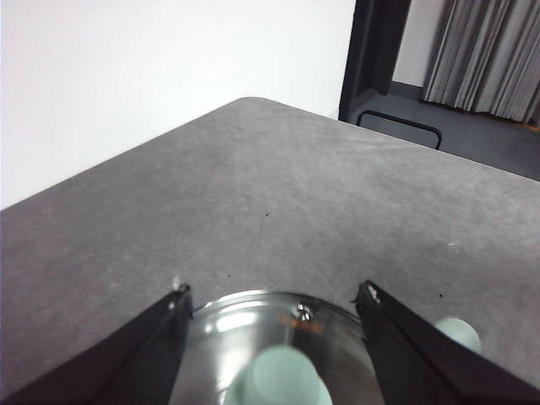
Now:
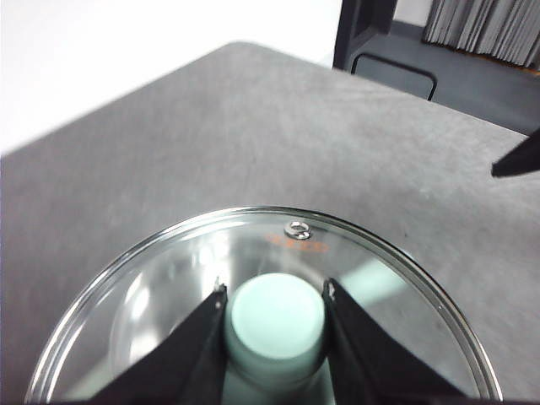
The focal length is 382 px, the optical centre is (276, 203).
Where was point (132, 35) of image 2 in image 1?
[143, 91]
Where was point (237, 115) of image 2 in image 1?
[248, 167]
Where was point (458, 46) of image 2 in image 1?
[455, 106]
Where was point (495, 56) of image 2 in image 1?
[494, 113]
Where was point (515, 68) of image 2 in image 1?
[514, 124]
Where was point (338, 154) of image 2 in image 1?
[356, 206]
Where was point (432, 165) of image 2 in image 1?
[457, 217]
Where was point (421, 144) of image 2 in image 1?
[442, 195]
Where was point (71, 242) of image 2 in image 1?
[64, 307]
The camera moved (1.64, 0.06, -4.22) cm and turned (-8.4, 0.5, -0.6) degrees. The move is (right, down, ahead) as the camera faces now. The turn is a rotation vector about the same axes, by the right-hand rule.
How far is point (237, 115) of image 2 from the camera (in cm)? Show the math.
Match in image 1: (248, 167)
Lens distortion: small
Without the rotation = (248, 167) rotated by (8.4, -0.5, 0.6) degrees = (245, 109)
Shift in x = 245 − 237 = 8 px, too small to triangulate
Depth ≈ 66.8 cm
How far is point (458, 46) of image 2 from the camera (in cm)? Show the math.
Match in image 1: (455, 106)
Lens distortion: small
Without the rotation = (455, 106) rotated by (8.4, -0.5, 0.6) degrees = (461, 46)
Shift in x = 461 − 458 = 3 px, too small to triangulate
Depth ≈ 304.9 cm
